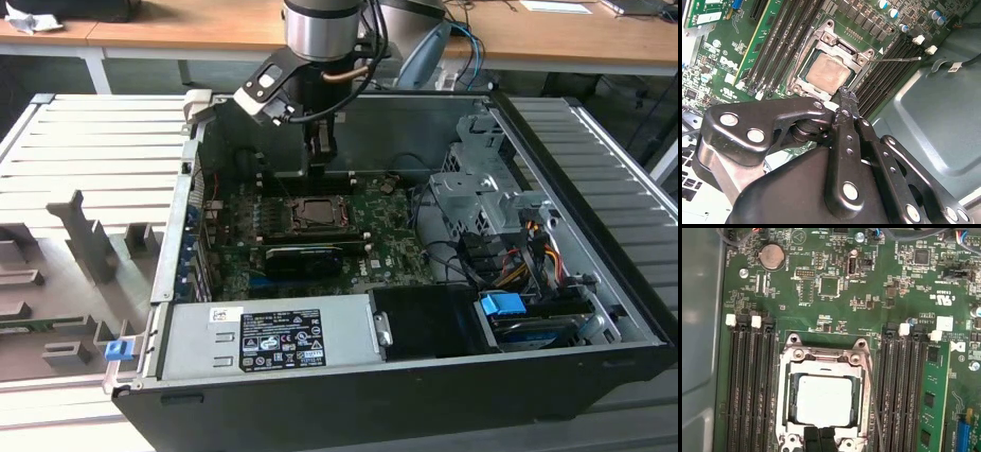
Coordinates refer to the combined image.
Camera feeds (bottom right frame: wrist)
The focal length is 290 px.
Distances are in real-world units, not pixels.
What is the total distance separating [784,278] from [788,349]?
0.060m

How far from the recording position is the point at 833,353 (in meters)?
0.231

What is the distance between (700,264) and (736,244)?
1.47 inches

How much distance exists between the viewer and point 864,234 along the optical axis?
235mm

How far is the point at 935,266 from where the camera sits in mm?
239

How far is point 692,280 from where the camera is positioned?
0.588ft

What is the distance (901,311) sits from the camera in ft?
0.784

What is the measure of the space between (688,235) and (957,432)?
9.84 inches

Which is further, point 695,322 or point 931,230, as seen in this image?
point 931,230

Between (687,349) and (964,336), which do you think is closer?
(687,349)

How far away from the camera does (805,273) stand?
0.233 metres

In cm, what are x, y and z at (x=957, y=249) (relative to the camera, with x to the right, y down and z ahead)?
(10.3, -7.4, 23.9)

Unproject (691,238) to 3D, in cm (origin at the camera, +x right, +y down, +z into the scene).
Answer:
(-9.0, -6.4, 17.0)

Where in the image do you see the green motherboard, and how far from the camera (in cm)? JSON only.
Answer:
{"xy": [862, 291], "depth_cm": 23.7}

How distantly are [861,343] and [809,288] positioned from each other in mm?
63

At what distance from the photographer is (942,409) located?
0.210m

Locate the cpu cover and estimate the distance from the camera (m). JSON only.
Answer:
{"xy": [823, 358], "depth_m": 0.231}

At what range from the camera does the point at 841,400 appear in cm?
23.1
